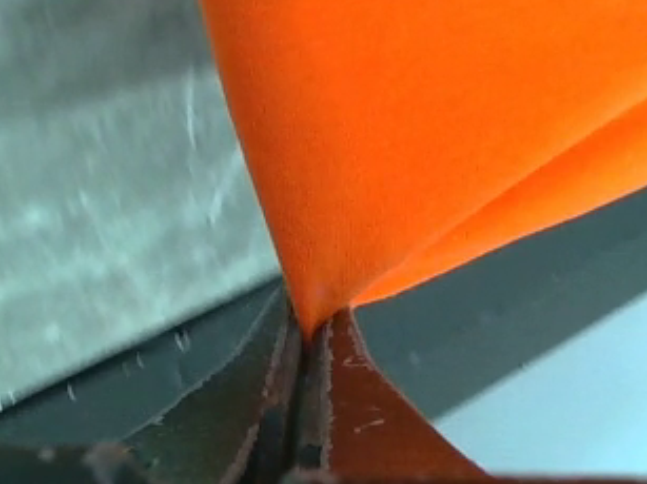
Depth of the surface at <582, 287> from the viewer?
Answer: 0.345 meters.
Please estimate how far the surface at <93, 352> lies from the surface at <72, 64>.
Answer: 0.088 meters.
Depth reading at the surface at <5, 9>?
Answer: 0.157 meters.
